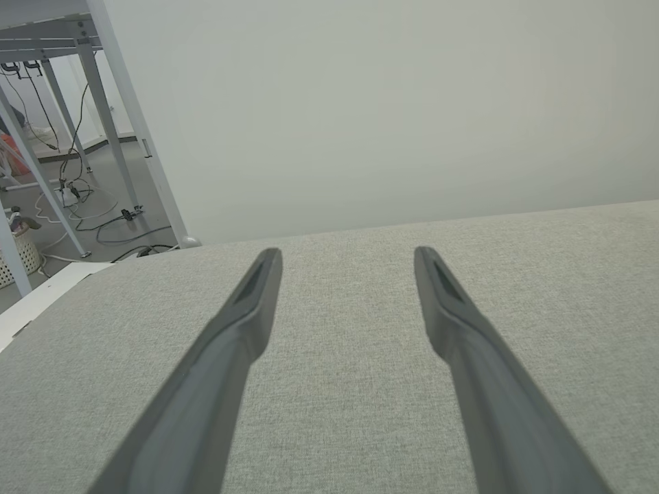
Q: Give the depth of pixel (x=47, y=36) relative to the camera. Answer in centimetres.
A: Roughly 103.1 centimetres
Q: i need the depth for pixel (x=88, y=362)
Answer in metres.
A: Roughly 0.285 metres
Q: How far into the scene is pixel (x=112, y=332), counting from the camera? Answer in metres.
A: Roughly 0.315 metres
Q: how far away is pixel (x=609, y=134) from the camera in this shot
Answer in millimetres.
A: Roughly 558 millimetres
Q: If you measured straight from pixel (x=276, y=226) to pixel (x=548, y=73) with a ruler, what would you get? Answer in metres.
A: Roughly 0.545 metres
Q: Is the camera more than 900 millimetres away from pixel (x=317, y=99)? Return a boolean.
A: False
